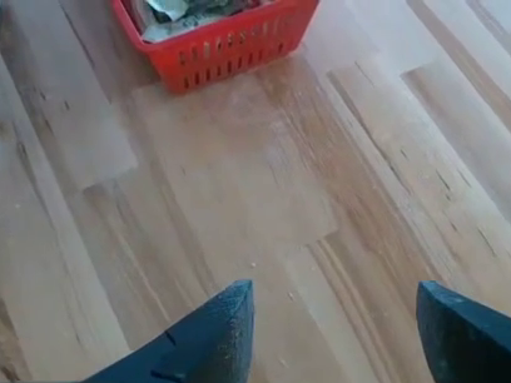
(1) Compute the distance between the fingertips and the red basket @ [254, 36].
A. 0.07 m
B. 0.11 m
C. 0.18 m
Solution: C
